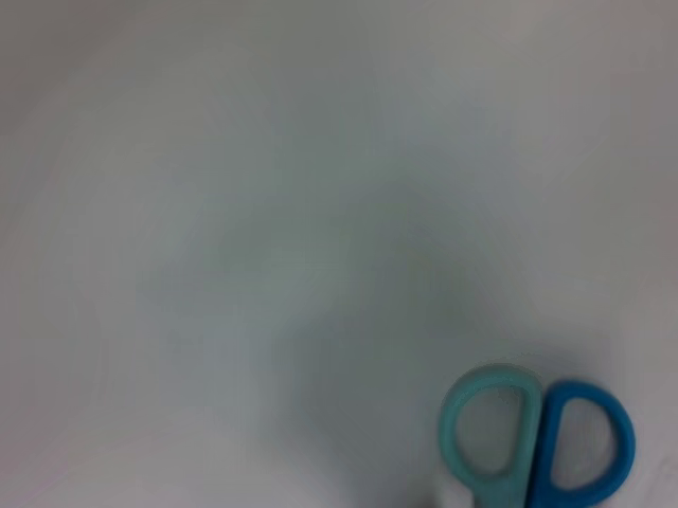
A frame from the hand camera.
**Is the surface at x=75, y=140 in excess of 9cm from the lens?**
Yes.

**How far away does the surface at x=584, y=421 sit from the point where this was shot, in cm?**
17.7

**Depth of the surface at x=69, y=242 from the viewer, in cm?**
18.5

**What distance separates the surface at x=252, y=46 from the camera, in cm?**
18.0

